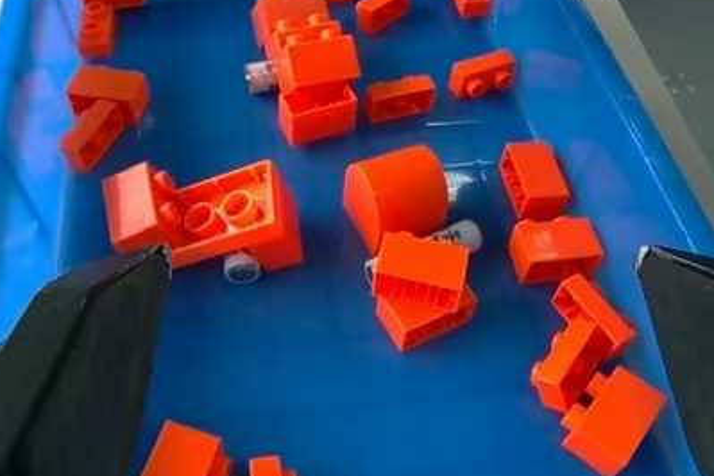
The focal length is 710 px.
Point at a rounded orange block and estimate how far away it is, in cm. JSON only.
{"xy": [392, 194], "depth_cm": 25.8}
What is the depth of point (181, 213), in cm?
26.3
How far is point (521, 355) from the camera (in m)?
0.251
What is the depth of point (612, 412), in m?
0.224
